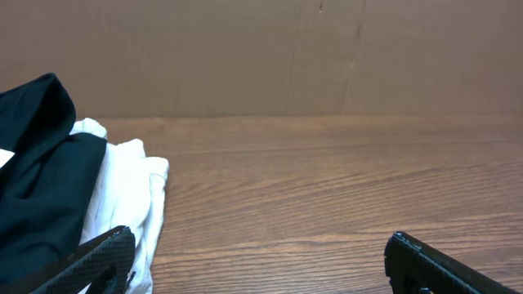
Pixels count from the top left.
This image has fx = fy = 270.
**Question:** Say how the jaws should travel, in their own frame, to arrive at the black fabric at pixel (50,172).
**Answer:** It's 172 mm to the left, 40 mm down and 112 mm forward in the gripper's frame.

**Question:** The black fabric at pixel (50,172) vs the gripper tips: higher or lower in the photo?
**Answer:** In the photo, the black fabric at pixel (50,172) appears higher than the gripper tips.

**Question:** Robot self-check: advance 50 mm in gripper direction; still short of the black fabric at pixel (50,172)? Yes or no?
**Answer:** yes

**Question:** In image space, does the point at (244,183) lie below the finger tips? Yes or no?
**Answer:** No.

